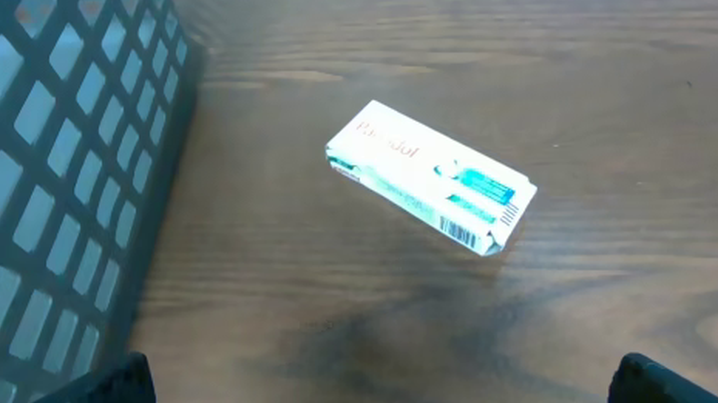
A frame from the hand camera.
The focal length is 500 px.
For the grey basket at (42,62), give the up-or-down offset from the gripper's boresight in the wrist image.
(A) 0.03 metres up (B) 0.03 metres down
A
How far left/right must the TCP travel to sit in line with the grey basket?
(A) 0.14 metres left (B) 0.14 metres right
A
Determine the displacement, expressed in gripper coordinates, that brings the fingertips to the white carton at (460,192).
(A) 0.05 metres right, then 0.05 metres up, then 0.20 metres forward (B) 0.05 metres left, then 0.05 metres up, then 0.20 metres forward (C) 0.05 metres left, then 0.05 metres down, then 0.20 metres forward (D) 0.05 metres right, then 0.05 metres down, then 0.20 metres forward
D
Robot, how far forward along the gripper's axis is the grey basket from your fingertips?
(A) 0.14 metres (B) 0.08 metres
A
